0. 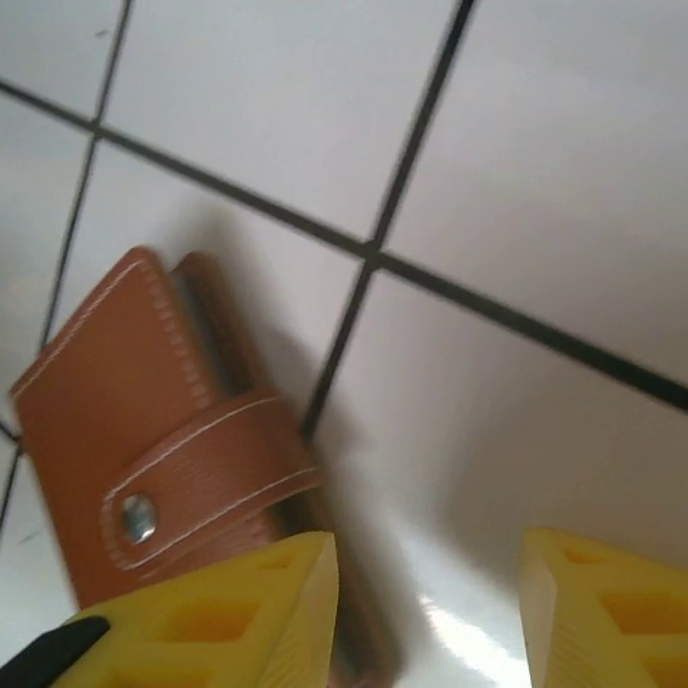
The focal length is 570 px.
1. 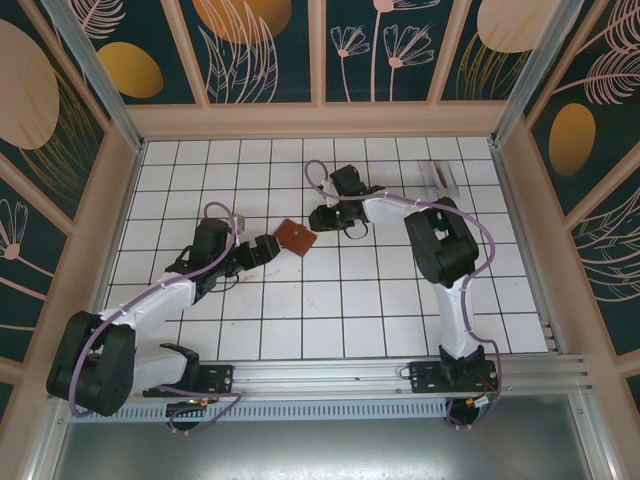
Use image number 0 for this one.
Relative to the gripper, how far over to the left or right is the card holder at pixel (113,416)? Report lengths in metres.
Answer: Left: 0.07 meters.
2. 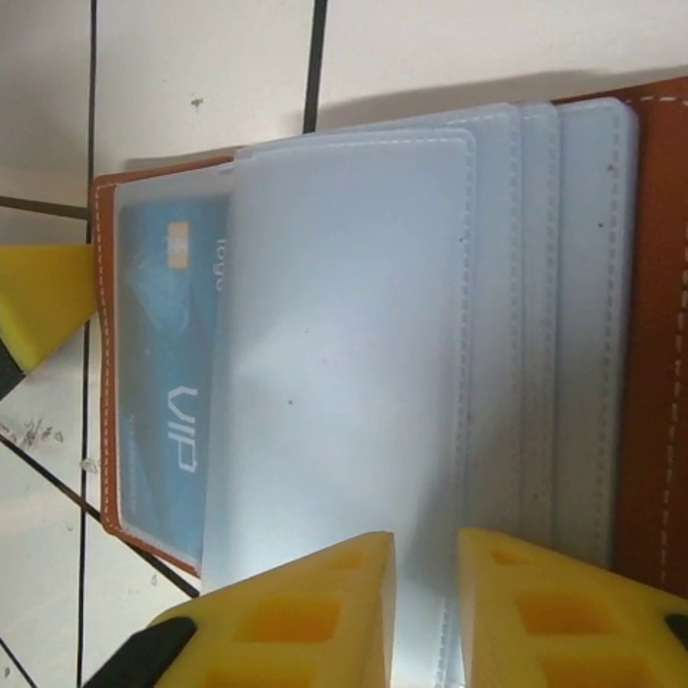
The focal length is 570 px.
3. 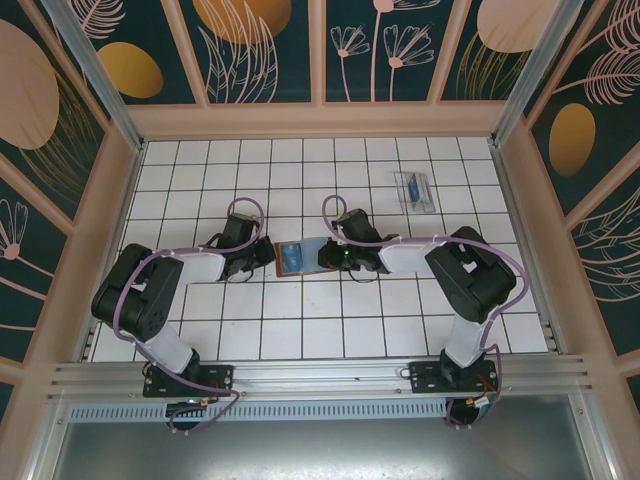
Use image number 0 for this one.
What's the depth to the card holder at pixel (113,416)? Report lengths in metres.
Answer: 0.13 meters.
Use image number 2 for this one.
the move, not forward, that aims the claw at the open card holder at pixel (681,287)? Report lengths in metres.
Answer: Right: 0.03 meters, up: 0.05 meters.
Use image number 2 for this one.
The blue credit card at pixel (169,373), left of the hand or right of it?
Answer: Left.
